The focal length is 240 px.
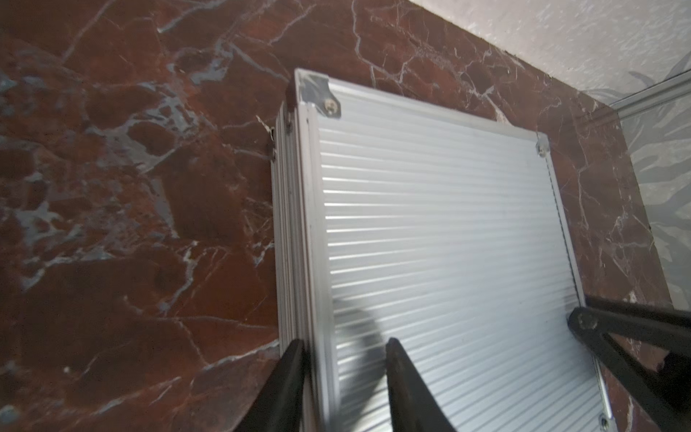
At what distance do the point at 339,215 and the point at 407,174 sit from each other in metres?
0.044

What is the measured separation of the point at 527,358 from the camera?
13.6 centimetres

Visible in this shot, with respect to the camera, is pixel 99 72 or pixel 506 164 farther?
pixel 506 164

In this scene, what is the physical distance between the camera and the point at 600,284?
13.12 inches

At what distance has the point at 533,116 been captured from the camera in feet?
1.091

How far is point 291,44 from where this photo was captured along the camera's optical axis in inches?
6.97

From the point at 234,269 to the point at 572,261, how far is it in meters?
0.228

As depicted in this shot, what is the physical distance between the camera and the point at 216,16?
15.5 centimetres

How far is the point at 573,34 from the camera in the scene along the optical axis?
361 millimetres

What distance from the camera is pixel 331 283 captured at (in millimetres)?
93

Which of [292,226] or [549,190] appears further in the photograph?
[549,190]

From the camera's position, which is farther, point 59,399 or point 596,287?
point 596,287

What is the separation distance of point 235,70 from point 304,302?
0.143 m

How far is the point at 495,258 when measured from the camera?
0.139 m

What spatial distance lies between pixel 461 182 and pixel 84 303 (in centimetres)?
18.9

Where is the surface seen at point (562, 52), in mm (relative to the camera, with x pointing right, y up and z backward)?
(345, 244, -389)

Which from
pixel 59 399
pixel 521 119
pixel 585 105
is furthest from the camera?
pixel 585 105

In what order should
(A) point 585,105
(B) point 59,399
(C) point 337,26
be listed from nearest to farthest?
(B) point 59,399
(C) point 337,26
(A) point 585,105

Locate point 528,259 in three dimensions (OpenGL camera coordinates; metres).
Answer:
(0.114, -0.025, -0.153)

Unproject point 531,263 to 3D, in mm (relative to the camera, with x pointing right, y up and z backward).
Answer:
(116, -28, -153)

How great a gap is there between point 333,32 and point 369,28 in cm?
4.0

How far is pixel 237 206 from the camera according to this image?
140 mm

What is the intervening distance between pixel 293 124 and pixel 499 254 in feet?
0.428
